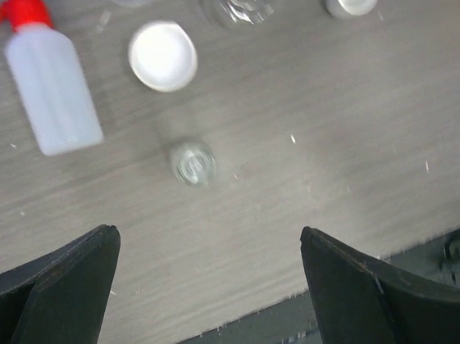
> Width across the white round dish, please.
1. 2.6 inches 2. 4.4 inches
1
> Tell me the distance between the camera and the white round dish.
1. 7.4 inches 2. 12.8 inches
2
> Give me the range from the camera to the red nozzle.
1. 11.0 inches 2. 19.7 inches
1
